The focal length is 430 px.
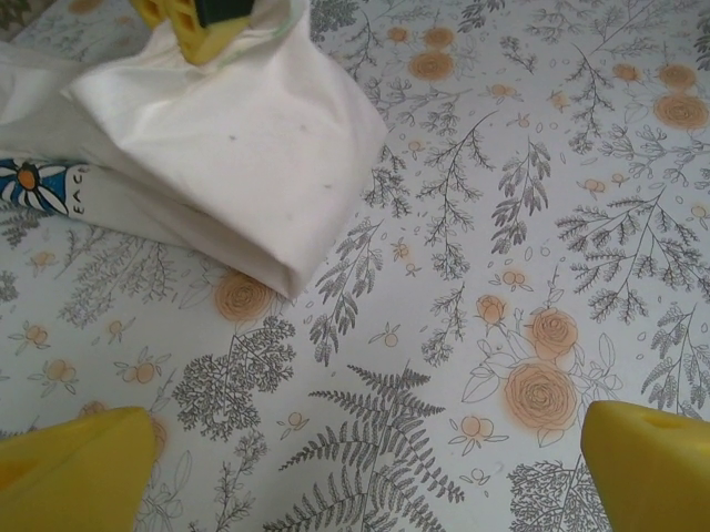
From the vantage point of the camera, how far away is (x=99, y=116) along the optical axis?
0.203m

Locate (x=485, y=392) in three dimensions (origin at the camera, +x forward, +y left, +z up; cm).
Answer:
(24.8, -7.3, -7.3)

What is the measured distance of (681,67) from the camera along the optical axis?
0.356 meters

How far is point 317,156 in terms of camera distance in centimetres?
26.1

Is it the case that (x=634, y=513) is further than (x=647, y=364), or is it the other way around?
(x=647, y=364)

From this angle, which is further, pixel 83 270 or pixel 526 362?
pixel 83 270

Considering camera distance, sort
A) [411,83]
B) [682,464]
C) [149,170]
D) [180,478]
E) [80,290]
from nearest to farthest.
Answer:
[682,464]
[149,170]
[180,478]
[80,290]
[411,83]

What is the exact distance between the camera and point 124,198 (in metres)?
0.318

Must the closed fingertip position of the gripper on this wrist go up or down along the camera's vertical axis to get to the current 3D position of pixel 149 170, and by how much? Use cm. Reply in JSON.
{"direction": "up", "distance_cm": 8.3}

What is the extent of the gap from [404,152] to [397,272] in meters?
0.106

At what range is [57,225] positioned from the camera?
1.098 feet

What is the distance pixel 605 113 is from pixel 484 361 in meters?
0.231

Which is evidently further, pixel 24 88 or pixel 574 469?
pixel 24 88

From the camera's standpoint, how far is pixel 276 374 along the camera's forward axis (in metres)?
0.264

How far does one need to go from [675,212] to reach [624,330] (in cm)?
10.1

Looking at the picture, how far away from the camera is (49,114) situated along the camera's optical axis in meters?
0.397

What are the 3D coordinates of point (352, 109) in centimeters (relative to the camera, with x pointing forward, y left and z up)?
(28.2, 0.4, 10.3)

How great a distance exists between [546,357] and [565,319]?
0.028 m

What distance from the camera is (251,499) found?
0.232 meters

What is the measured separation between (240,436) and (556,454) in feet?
0.575

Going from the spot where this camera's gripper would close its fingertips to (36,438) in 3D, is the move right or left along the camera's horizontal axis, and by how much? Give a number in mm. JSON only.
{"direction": "left", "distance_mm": 60}

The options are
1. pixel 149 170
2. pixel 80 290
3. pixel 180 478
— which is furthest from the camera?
pixel 80 290

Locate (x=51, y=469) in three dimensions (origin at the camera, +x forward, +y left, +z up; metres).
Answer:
(0.067, 0.048, -0.032)

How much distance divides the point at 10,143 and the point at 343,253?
0.328m

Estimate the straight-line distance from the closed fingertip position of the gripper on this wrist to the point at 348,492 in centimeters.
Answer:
16.1

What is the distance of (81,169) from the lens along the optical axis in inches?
12.67

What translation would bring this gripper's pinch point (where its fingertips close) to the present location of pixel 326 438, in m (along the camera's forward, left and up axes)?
(0.150, 0.020, -0.063)
